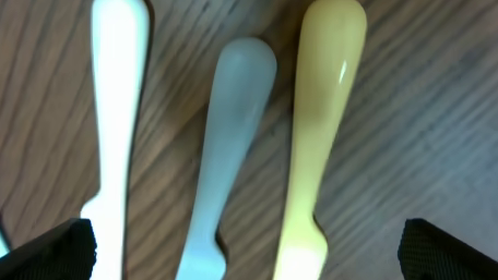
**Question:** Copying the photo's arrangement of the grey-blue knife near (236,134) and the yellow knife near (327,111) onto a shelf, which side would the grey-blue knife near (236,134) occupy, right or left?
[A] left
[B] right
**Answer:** A

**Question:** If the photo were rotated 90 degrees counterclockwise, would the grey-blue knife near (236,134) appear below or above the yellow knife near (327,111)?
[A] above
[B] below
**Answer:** B

